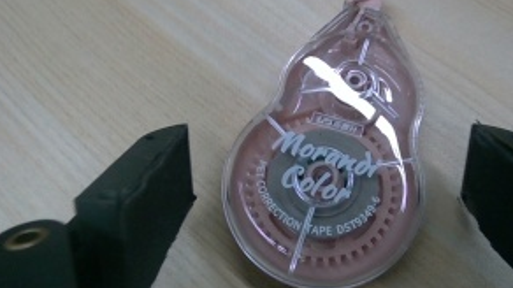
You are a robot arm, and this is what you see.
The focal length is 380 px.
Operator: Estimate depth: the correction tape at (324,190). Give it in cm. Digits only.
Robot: 9.2
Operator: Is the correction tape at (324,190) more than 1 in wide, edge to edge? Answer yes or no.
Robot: Yes.
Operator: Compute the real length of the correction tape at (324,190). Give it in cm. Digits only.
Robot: 7.0
